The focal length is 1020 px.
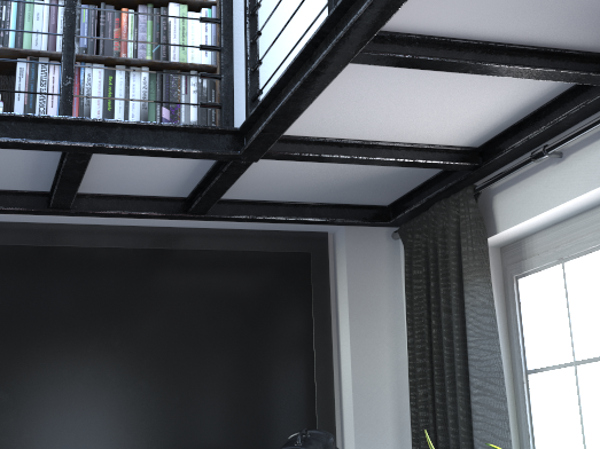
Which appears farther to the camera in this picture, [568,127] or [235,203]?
[235,203]

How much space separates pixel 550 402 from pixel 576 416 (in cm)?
16

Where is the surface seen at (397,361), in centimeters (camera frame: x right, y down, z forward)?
(41, 57, 435)

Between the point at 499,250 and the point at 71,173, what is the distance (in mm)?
1599

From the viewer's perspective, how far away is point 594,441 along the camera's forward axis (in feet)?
10.8

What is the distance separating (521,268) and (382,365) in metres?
0.89

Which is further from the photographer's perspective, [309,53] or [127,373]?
[127,373]

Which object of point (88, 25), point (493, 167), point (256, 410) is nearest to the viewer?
point (493, 167)

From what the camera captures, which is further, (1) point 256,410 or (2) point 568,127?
(1) point 256,410

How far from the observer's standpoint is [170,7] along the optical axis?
409 cm

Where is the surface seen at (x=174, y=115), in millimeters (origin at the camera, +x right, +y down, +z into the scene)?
(-494, -433, 4017)

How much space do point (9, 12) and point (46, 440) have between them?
1.64 metres

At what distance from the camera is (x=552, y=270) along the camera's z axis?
353cm

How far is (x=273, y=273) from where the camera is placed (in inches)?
173

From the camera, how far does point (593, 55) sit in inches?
108

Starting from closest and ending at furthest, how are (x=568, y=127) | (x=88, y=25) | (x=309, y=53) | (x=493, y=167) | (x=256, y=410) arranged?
(x=309, y=53)
(x=568, y=127)
(x=493, y=167)
(x=88, y=25)
(x=256, y=410)

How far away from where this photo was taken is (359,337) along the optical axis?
4.32 m

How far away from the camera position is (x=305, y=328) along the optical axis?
4380 mm

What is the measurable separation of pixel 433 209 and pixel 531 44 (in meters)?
1.30

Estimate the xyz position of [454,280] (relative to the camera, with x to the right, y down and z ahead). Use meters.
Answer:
(0.56, 0.20, 3.67)

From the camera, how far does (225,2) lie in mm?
3452

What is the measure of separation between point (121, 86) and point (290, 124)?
118cm

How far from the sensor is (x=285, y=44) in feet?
14.8
